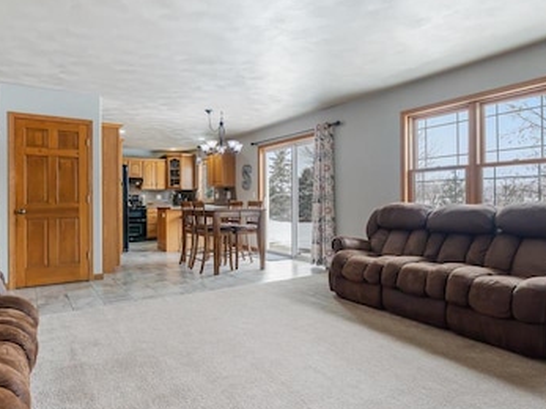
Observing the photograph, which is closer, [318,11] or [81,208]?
[318,11]

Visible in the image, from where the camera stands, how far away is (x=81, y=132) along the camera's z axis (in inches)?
188

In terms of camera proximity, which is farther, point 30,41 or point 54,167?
point 54,167

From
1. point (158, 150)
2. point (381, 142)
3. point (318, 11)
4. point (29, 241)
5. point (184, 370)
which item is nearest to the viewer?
point (184, 370)

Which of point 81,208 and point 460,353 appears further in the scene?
point 81,208

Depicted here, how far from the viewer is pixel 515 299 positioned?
2.73 m

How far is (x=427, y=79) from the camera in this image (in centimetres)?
477

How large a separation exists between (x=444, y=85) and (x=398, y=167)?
109 cm

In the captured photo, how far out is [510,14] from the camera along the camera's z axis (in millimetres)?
3194

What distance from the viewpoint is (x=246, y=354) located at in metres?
2.62

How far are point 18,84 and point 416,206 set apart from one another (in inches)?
192

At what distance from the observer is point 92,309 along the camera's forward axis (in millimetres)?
3611

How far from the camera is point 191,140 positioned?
881 cm

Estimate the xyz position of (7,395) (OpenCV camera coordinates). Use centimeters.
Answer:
(-79, 57, 107)

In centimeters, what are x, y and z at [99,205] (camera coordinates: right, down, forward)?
(-237, 1, 498)

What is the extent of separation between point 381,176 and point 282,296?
2.27 meters

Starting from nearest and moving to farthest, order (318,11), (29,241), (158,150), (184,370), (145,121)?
1. (184,370)
2. (318,11)
3. (29,241)
4. (145,121)
5. (158,150)

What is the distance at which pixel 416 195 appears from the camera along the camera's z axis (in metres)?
5.06

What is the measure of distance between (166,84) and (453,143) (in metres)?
3.55

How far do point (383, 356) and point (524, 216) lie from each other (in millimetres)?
1839

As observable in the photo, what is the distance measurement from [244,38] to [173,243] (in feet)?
17.5

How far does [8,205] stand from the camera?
4298 millimetres

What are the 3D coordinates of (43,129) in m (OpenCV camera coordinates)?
(-2.89, -0.93, 4.52)
